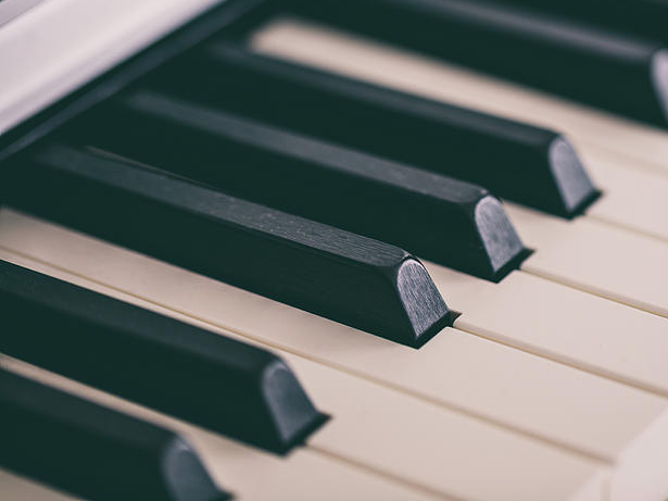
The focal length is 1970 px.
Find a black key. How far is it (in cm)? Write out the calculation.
Position in the image: (316, 182)
Edge pixels: (104, 113), (525, 250)
Size in pixels = √((525 − 104)² + (250 − 113)²) = 443 px
Actual size ≈ 7.7 cm
Depth = focal length × actual size ÷ size in pixels = 1970 × 7.7 ÷ 443 = 34.2 cm
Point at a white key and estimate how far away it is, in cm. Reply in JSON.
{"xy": [644, 145], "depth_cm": 37.0}
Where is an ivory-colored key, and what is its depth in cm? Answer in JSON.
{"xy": [610, 350], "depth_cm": 31.7}
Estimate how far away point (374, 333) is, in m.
0.32
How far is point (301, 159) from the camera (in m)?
0.35
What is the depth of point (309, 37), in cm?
40.4
